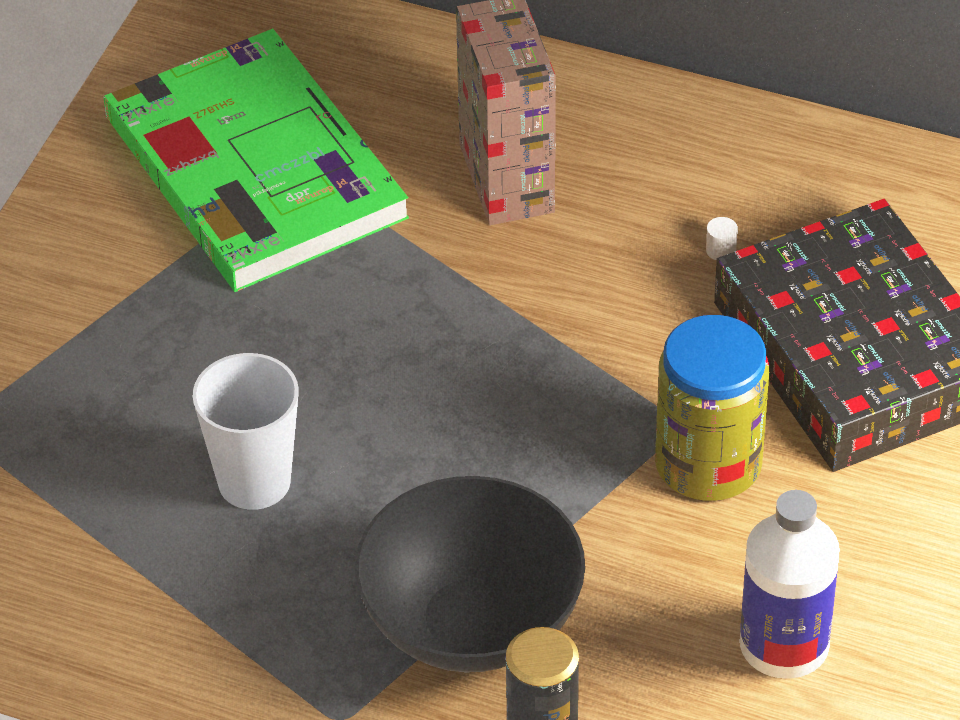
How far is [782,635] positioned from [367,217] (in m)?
0.580

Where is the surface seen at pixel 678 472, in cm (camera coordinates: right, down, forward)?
(15.9, 9.0, 270.6)

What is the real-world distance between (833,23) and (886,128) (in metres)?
0.105

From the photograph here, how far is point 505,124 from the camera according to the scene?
2848mm

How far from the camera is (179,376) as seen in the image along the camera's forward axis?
9.262 feet

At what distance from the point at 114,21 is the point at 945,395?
195.8 cm

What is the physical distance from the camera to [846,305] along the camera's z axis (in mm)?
2789

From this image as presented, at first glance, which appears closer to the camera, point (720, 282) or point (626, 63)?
point (720, 282)

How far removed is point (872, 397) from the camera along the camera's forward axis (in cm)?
272.2

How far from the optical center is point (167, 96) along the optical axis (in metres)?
3.010

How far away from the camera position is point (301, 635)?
2.642 m

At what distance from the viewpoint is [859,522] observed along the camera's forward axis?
2.710m

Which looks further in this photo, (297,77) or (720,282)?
(297,77)

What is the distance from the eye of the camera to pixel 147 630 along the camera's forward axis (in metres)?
2.647

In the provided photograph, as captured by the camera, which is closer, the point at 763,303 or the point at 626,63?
the point at 763,303

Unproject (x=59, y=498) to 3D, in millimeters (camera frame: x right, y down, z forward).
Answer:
(-340, 112, 2737)

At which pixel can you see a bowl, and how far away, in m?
(468, 570), 2.675 m

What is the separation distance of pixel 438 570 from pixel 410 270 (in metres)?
0.333
